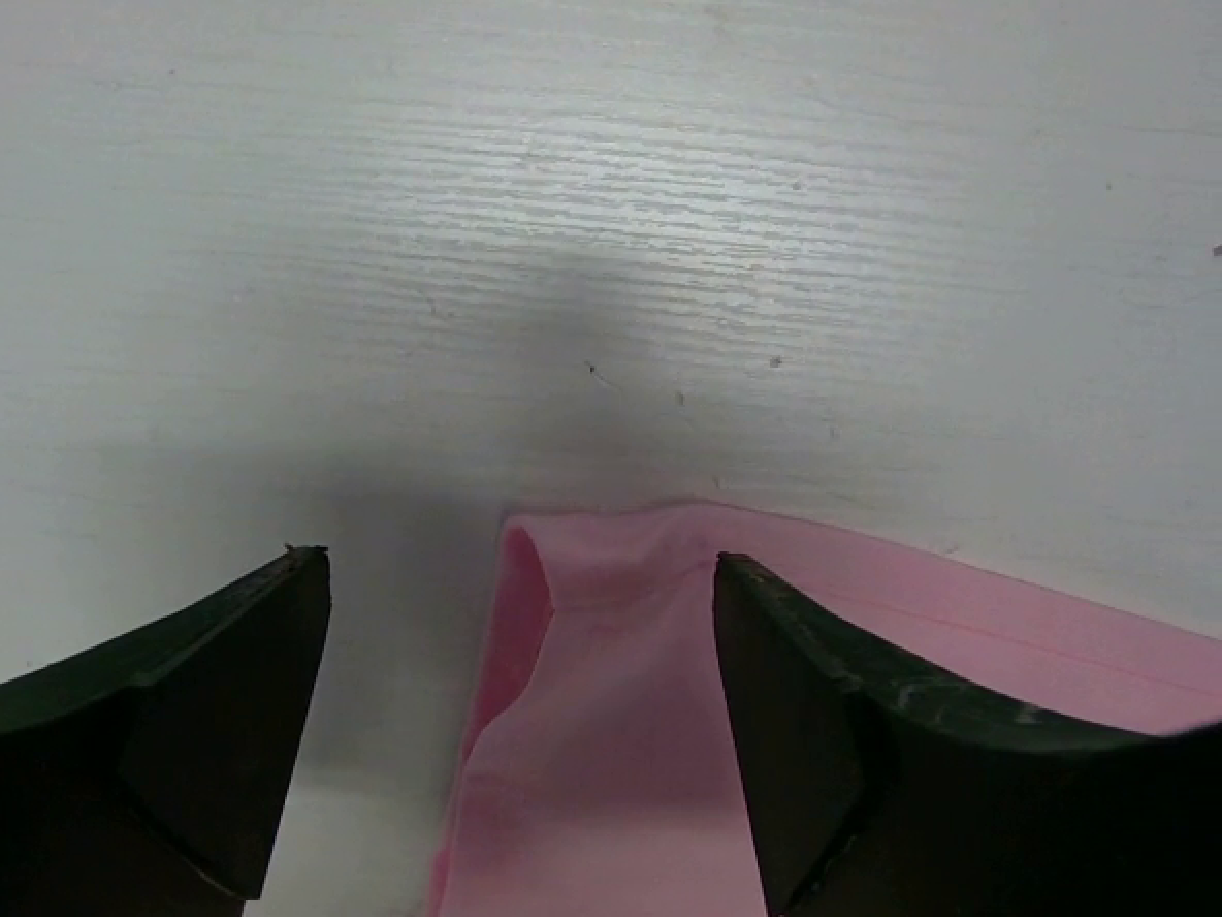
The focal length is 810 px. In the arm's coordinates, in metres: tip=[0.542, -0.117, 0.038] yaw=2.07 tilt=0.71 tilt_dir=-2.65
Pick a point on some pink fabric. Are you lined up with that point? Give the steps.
Pink fabric: at (595, 851)
Going straight down, the gripper lands at: (520, 540)
Gap right in the picture ~ 0.017 m
Gap up in the picture ~ -0.075 m
Picture right, in the arm's axes = (cos(yaw), sin(yaw)) = (cos(2.07), sin(2.07)) = (-0.479, 0.878)
Picture up, in the arm's axes = (-sin(yaw), cos(yaw)) = (-0.878, -0.479)
Move = gap right * picture right + gap up * picture up = 0.017 * (-0.479, 0.878) + (-0.075) * (-0.878, -0.479) = (0.058, 0.051) m
New position = tip + move = (0.542, -0.117) + (0.058, 0.051) = (0.600, -0.066) m
Distance to move = sqrt(0.058**2 + 0.051**2) = 0.077 m
Lined up (within 0.02 m)? 0.077 >= 0.02, so no
